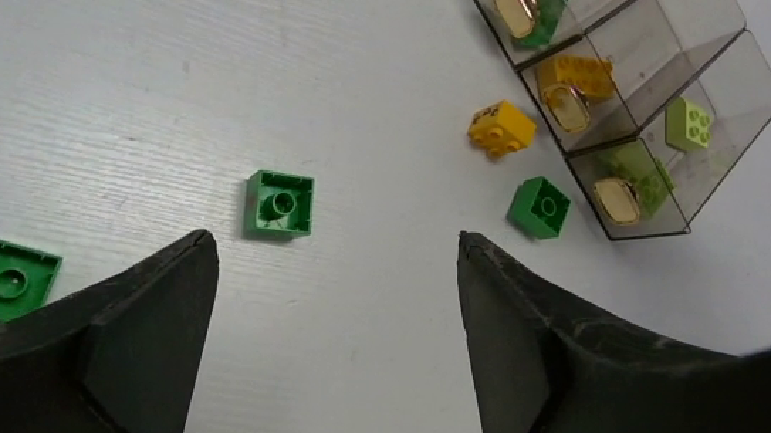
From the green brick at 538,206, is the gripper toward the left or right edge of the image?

Left.

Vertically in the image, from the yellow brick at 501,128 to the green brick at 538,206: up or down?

Down.

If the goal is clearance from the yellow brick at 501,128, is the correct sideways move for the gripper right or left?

Left.

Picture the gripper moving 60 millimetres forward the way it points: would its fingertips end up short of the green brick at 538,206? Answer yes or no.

Yes.

